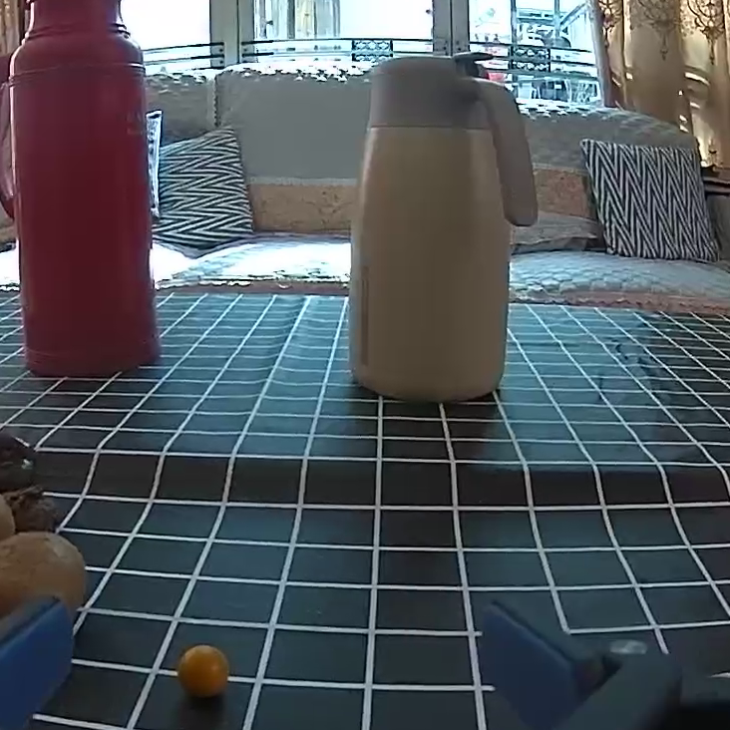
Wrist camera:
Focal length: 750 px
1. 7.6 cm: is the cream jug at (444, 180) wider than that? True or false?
True
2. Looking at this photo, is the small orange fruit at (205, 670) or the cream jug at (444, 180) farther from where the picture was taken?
The cream jug
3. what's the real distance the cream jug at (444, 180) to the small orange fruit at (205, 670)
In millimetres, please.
389 mm
